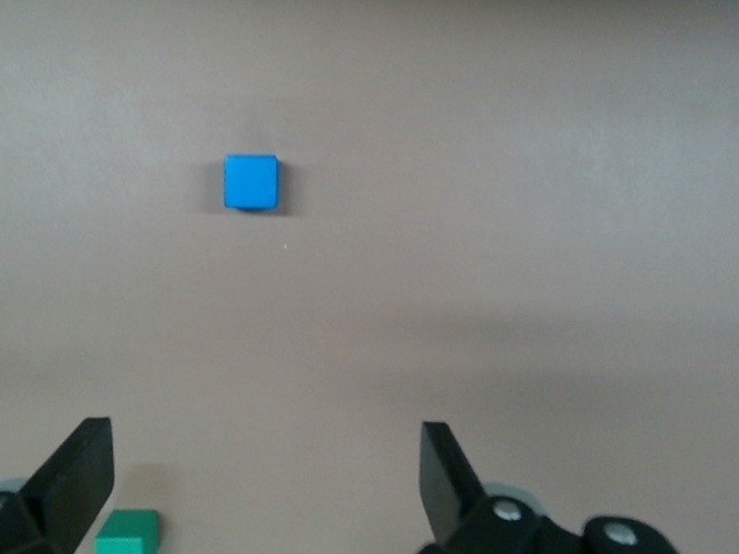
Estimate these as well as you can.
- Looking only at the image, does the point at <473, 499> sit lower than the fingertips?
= yes
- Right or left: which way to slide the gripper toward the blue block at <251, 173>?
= left
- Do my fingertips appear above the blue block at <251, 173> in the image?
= no
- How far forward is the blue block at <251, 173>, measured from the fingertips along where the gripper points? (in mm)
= 343
